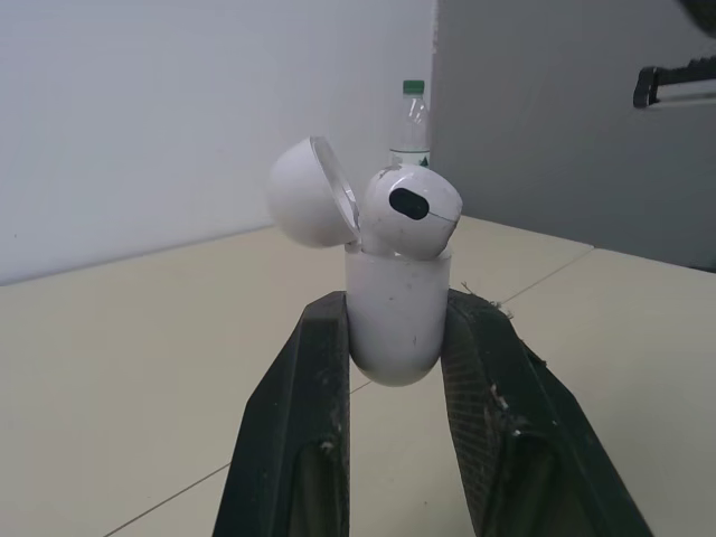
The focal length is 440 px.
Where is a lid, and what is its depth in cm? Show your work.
Pixel: (307, 192)
Edge pixels: (287, 151), (331, 247)
Apparent size = sqrt((331 - 287)^2 + (247 - 151)^2) = 106 px
True size: about 1.9 cm
Distance = focal length * true size / apparent size = 440 * 1.9 / 106 = 7.9 cm
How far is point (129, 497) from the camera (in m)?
0.227
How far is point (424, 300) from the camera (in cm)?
8.2
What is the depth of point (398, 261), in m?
0.079
